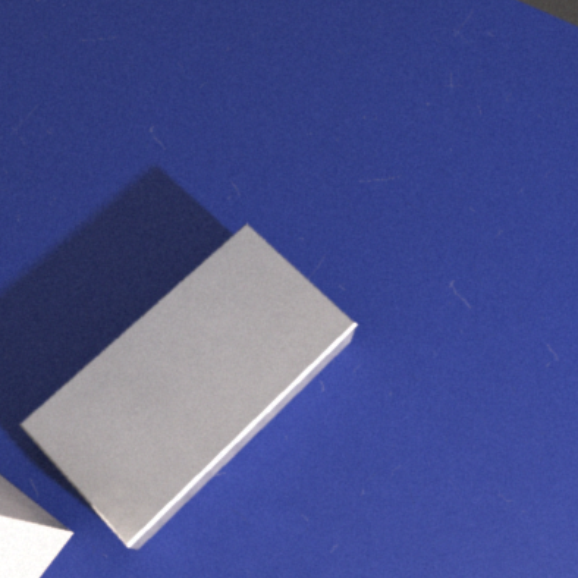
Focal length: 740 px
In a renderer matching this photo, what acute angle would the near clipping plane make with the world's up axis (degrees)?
68°
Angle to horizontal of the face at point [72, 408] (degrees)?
0°
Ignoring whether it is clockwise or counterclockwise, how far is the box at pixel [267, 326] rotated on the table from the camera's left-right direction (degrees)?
45°
